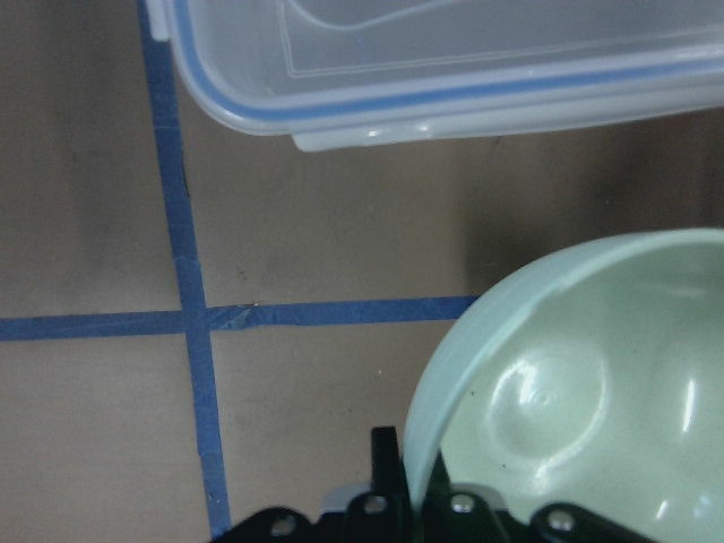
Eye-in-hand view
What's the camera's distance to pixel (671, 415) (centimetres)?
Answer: Somewhere near 16.5 cm.
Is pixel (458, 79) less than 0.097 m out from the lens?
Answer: No.
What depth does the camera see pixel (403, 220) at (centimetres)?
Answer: Roughly 20.9 cm.
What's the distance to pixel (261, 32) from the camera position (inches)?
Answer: 7.5 in, roughly.
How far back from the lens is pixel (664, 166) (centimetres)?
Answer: 20.5 cm from the camera.
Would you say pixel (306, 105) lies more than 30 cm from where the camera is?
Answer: No.
